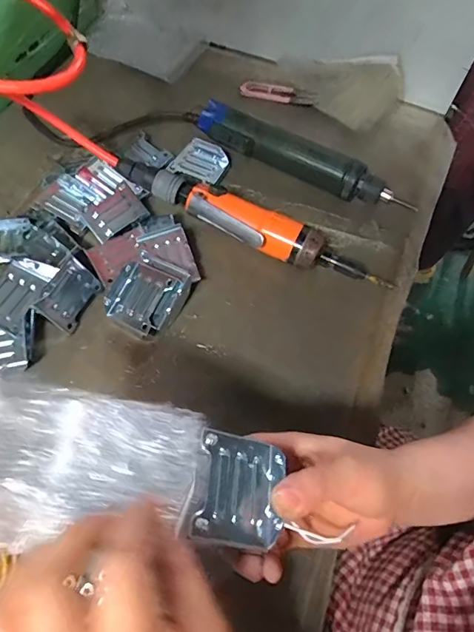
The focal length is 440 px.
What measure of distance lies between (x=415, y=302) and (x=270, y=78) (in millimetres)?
887

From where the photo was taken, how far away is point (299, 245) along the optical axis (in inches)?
16.64

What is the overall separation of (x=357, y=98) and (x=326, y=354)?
338mm

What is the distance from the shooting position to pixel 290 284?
42.8 cm

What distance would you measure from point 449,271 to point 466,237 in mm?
108

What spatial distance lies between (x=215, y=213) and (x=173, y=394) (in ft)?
0.579

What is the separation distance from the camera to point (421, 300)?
1285mm

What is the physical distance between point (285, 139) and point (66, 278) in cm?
27.7

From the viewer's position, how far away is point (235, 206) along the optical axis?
428mm

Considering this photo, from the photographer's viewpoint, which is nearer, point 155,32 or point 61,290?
point 61,290

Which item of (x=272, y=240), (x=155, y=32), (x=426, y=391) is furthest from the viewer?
(x=426, y=391)

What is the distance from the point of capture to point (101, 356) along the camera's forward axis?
15.50 inches

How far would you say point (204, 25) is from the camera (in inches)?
23.52

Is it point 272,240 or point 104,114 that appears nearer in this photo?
point 272,240

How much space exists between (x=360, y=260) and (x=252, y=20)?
0.361 m

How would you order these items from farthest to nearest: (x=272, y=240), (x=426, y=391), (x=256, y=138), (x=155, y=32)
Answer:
(x=426, y=391)
(x=155, y=32)
(x=256, y=138)
(x=272, y=240)

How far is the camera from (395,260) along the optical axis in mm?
459

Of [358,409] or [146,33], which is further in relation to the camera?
[146,33]

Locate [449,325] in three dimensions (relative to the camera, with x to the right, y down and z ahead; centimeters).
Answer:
(61.0, 2.7, 126.3)

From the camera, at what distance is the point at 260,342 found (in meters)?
0.400

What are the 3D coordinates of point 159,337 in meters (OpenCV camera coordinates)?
(-0.071, 0.019, 0.403)

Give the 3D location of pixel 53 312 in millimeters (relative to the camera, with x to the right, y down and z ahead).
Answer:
(-161, -3, 388)

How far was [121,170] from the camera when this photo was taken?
451 mm
